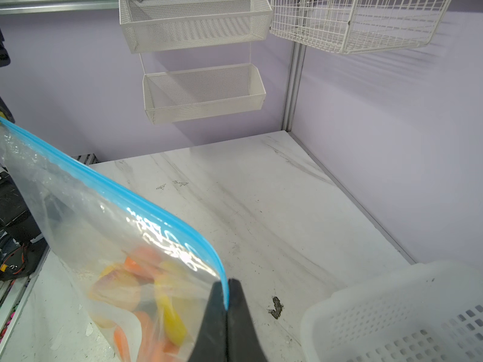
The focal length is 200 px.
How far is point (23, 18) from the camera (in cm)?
48.9
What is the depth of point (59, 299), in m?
0.368
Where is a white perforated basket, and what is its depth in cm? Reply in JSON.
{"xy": [212, 24], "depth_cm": 45.2}
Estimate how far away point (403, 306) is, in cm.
28.4
